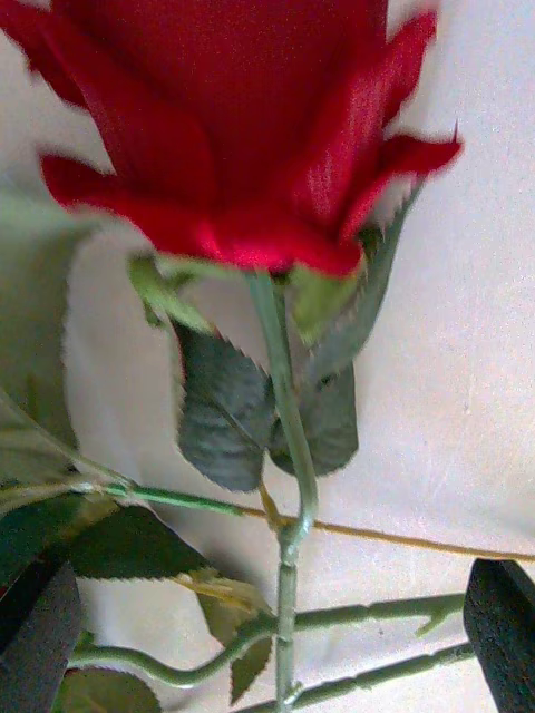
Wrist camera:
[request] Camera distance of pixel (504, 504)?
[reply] about 14.6 centimetres
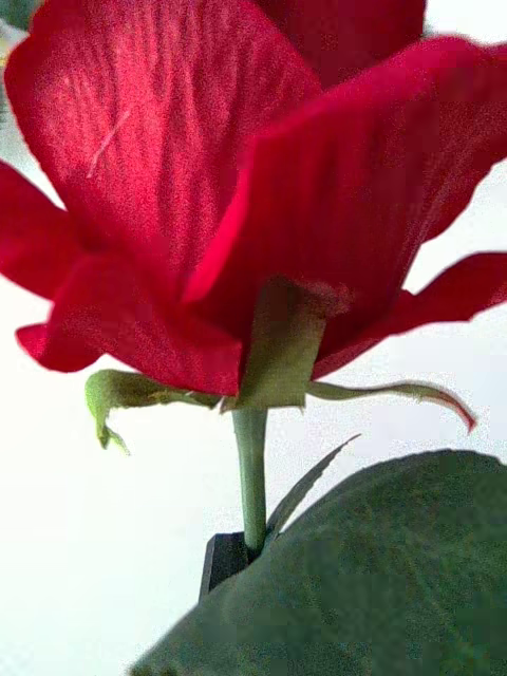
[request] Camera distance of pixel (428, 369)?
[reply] about 17.7 centimetres
